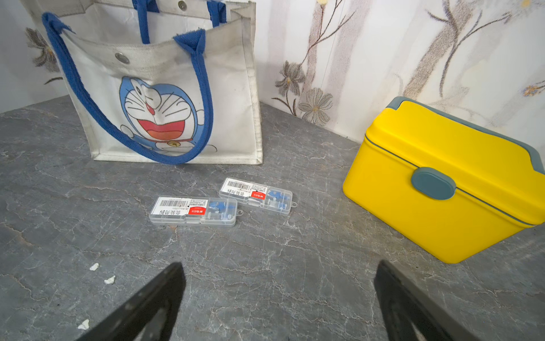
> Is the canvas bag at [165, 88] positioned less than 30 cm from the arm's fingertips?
yep
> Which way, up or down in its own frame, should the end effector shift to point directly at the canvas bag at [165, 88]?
up
